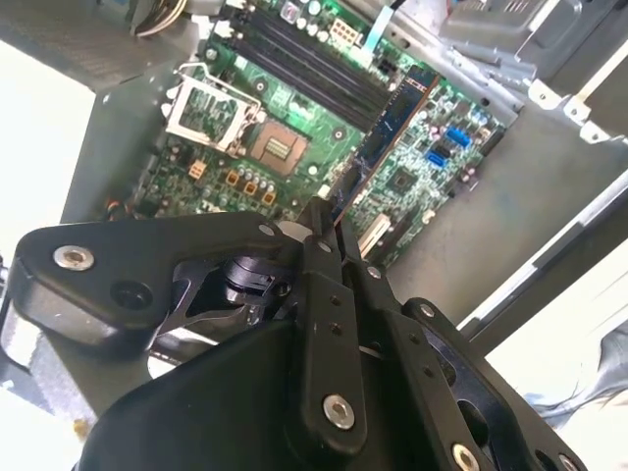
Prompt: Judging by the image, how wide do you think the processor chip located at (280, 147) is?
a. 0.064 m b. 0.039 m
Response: b

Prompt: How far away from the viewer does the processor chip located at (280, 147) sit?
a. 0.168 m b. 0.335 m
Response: b

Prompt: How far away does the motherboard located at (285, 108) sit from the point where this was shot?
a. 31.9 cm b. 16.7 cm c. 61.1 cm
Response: a

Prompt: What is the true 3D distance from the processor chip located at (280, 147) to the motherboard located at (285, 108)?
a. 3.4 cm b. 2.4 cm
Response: a

